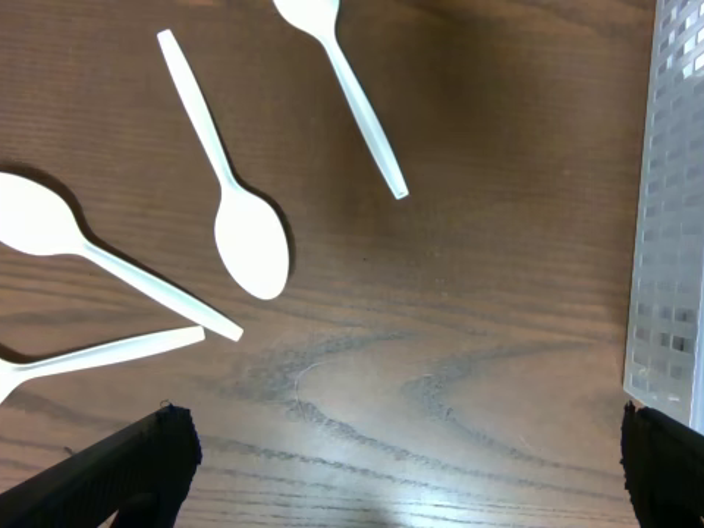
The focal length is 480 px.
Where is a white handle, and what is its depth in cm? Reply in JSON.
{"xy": [151, 285], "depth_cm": 27.4}
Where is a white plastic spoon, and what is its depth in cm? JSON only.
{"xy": [304, 21], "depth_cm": 27.8}
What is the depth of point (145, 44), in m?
0.277
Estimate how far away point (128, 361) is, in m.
0.274
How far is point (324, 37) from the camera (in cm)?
27.8
